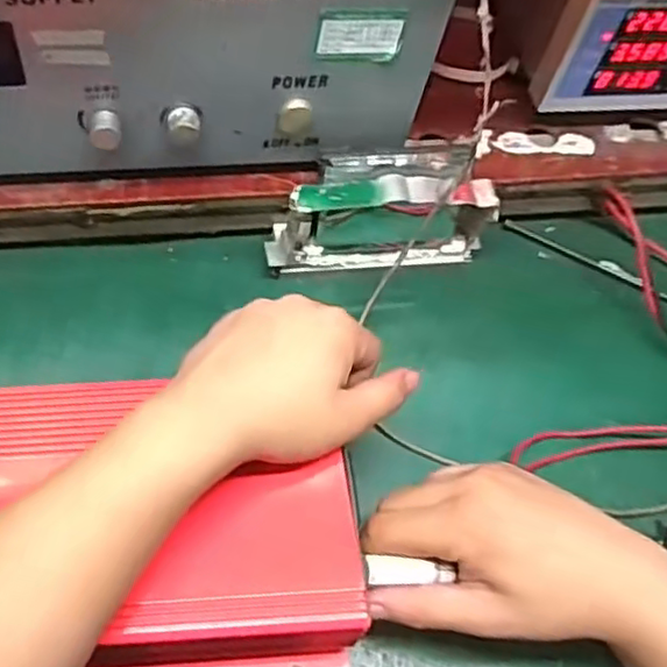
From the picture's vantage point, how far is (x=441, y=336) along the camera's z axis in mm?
506

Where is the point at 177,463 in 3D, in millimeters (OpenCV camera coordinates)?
(-70, 58, 299)

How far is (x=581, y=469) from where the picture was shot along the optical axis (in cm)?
46.7

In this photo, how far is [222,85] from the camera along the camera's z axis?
1.376 ft

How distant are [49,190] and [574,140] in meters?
0.367

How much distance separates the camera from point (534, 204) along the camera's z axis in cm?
57.3

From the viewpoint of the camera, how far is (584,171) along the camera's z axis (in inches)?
20.95

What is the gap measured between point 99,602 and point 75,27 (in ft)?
0.957

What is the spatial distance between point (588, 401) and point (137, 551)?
336mm

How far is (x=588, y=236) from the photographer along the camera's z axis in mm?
573

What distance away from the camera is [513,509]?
35.2 cm

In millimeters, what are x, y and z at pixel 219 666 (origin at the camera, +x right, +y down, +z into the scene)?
(-63, 181, 361)

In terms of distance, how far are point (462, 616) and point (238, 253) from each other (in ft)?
0.943

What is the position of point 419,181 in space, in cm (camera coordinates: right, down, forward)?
(4.9, -9.5, 47.6)

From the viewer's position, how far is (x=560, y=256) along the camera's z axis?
0.555m

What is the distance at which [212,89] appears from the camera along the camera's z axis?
1.376 ft

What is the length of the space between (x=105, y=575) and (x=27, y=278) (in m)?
0.277
